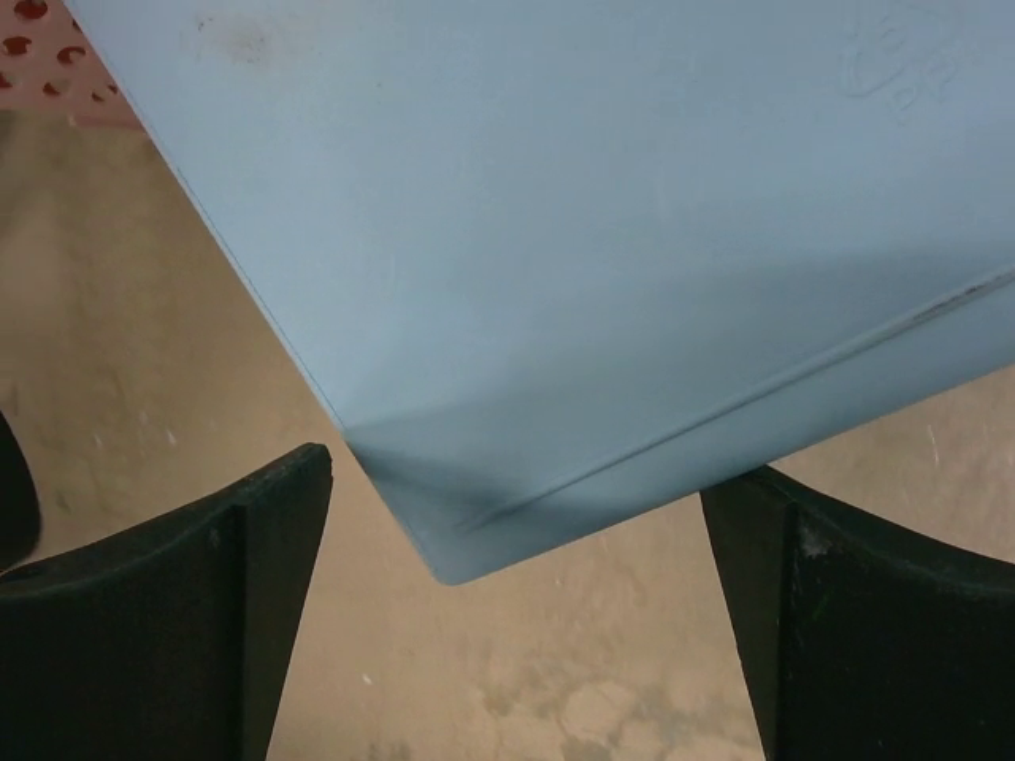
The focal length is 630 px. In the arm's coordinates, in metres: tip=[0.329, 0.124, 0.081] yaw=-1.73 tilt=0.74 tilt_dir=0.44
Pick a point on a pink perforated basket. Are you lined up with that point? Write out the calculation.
Pink perforated basket: at (51, 70)
Spot straight below the gripper: (513, 454)
Offset right in the picture ≈ -0.137 m
Offset up in the picture ≈ 0.094 m
Picture right, in the arm's axes = (cos(yaw), sin(yaw)) = (cos(-1.73), sin(-1.73)) = (-0.159, -0.987)
Picture up, in the arm's axes = (-sin(yaw), cos(yaw)) = (0.987, -0.159)
Move = offset right × picture right + offset up × picture up = -0.137 × (-0.159, -0.987) + 0.094 × (0.987, -0.159) = (0.115, 0.120) m
New position = tip + move = (0.329, 0.124) + (0.115, 0.120) = (0.444, 0.244) m
Length of the move = √(0.115² + 0.120²) = 0.166 m
Lined up (within 0.02 m)? 0.166 ≥ 0.02, so no
